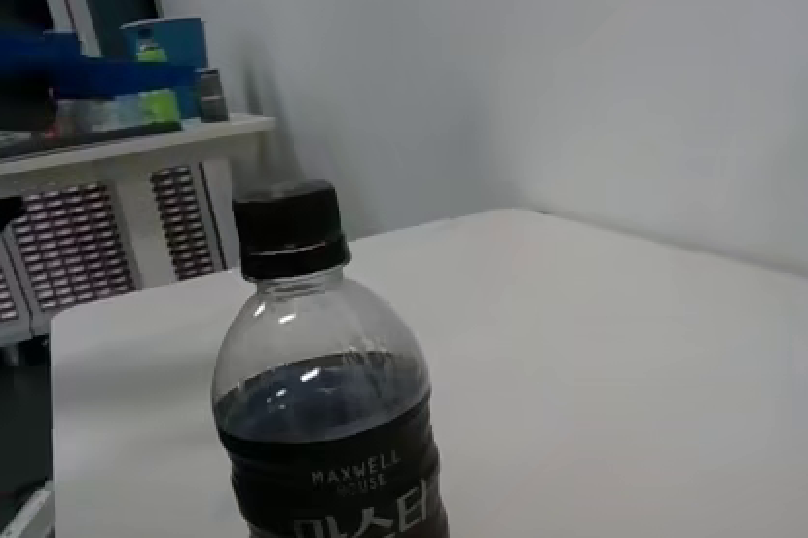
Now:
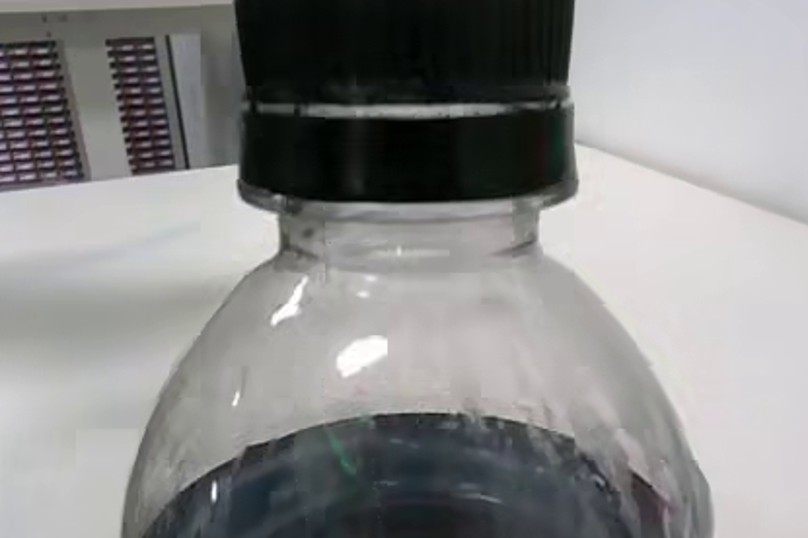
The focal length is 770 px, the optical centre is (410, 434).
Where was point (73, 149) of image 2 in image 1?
[123, 267]
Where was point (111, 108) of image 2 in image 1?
[156, 228]
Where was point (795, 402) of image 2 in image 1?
[659, 378]
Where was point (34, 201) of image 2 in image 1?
[108, 308]
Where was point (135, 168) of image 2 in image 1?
[180, 276]
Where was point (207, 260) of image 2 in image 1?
hidden
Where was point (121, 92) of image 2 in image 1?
[163, 212]
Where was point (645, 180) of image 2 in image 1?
[587, 235]
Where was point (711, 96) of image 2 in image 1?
[629, 164]
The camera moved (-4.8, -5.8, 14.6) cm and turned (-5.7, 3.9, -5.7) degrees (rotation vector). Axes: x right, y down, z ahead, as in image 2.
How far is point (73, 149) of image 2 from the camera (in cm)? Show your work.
Match in image 1: (123, 267)
Lens distortion: small
Corrected for the turn = (123, 267) rotated by (5.7, -3.9, 5.7) degrees = (75, 146)
Shift in y = 146 - 149 = -3 px, too small to triangulate
Depth by eye: about 304.3 cm
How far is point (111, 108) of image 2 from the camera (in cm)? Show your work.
Match in image 1: (156, 228)
Lens distortion: small
Corrected for the turn = (156, 228) rotated by (5.7, -3.9, 5.7) degrees = (114, 108)
Shift in x = 114 - 111 = 3 px, too small to triangulate
Depth by eye: about 133.3 cm
